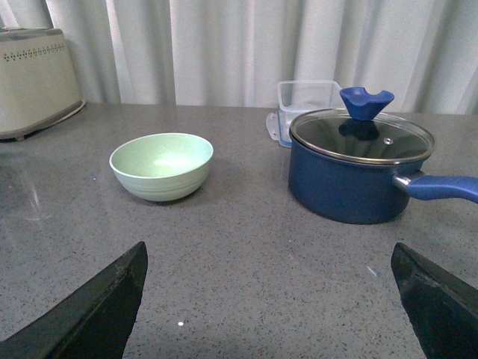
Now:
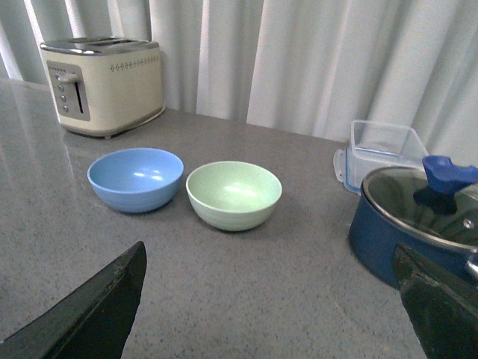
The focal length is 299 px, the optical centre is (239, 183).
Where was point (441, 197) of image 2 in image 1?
[363, 124]
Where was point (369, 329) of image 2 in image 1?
[317, 261]
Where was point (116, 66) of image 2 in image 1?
[11, 56]
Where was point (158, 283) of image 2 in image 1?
[91, 266]
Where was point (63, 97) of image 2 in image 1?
out of view
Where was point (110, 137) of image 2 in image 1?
[23, 137]
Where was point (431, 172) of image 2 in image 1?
[348, 100]
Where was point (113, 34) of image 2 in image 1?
[5, 25]
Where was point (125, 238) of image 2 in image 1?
[48, 230]
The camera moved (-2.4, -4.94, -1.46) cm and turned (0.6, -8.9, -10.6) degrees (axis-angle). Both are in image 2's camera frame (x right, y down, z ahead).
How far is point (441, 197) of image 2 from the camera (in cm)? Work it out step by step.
Match in image 1: (363, 124)
Lens distortion: small
Without the rotation = (363, 124) rotated by (-0.6, 8.9, 10.6) degrees = (431, 153)
Shift in y = 153 − 197 = -44 px
Pixels from centre = 153 − 183 = -30 px
Depth = (focal length × move down − pixels from centre × move ahead) / shift = (299 × (-4.94) − (-30) × (-1.46)) / (-44) = (-1477.06 − 43.8) / (-44) = -1520.86 / (-44) = 34.6 cm
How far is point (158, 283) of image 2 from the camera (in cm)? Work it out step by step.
Match in image 1: (91, 266)
Lens distortion: small
Without the rotation = (91, 266) rotated by (-0.6, 8.9, 10.6) degrees = (133, 241)
Shift in y = 241 − 283 = -42 px
Pixels from centre = 241 − 183 = 58 px
Depth = (focal length × move down − pixels from centre × move ahead) / shift = (299 × (-4.94) − 58 × (-1.46)) / (-42) = (-1477.06 − (-84.68)) / (-42) = -1392.38 / (-42) = 33.2 cm
